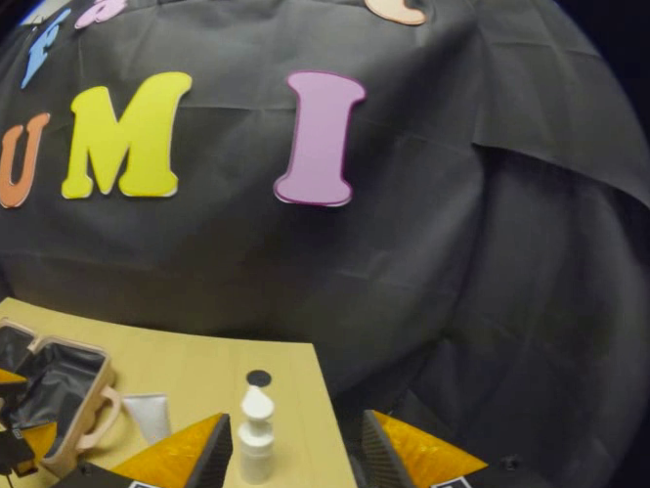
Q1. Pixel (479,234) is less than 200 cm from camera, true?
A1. Yep.

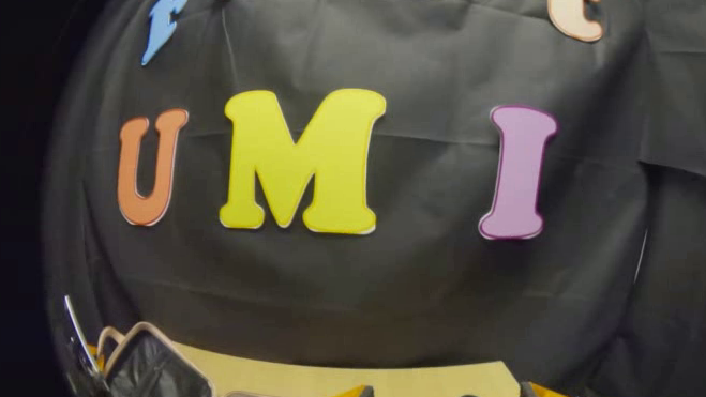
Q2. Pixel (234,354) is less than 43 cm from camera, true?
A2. Nope.

